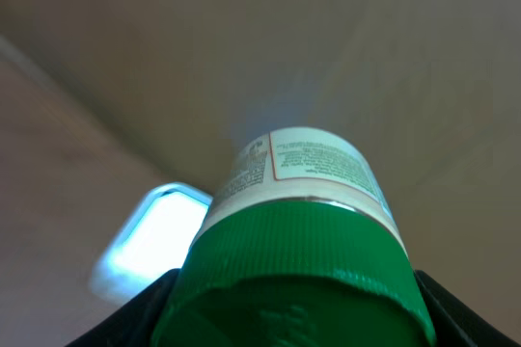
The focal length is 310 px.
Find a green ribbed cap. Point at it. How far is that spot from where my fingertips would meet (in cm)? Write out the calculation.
Where the fingertips would meet: pixel (304, 287), depth ≈ 9.5 cm
Green ribbed cap: pixel (295, 279), depth ≈ 5.9 cm
Forward = object depth - fingertip depth = 5.9 - 9.5 = -3.6 cm
Right of the fingertips ≈ -0.2 cm
Down from the fingertips ≈ -1.5 cm
Straight-line distance = √(forward² + right² + down²) = √((-3.6)² + (-0.2)² + (-1.5)²) = 3.9 cm
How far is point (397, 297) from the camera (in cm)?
6.3
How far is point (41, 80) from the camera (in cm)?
47.8
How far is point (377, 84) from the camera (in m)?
0.279
